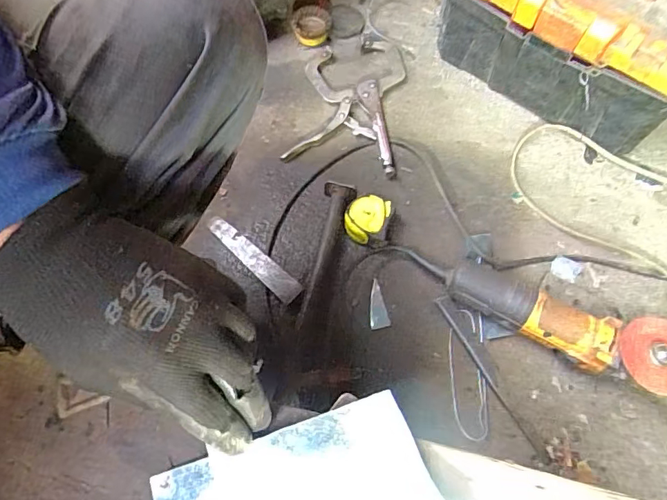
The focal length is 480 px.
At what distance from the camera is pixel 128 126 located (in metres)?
0.298

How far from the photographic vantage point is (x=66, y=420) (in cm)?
32.2

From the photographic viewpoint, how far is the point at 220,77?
31.1cm

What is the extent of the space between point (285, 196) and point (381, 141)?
0.177m

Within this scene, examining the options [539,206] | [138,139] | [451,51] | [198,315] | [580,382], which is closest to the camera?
[198,315]

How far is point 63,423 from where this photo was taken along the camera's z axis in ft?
1.056

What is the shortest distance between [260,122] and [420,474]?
2.037 ft

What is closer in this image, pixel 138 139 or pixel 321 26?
pixel 138 139

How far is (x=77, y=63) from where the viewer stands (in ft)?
0.913

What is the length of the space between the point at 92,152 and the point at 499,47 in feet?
2.107

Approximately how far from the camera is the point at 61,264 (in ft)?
0.771

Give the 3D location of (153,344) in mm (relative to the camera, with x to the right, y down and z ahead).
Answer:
(-88, 46, 233)

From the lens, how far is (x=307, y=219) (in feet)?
2.330

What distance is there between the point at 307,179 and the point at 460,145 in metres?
0.256

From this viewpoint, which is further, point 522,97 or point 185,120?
point 522,97

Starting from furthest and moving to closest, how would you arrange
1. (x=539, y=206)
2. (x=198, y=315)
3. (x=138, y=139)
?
1. (x=539, y=206)
2. (x=138, y=139)
3. (x=198, y=315)

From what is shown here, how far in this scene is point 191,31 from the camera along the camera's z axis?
284 millimetres

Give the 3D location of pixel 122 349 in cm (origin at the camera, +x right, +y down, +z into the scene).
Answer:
(-10.2, 4.8, 23.2)

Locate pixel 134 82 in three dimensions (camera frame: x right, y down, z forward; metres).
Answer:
(-0.120, -0.101, 0.288)

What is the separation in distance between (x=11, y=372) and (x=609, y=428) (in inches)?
24.99

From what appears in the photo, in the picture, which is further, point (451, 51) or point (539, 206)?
point (451, 51)

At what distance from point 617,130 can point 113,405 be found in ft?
2.448

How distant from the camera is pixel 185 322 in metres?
0.245
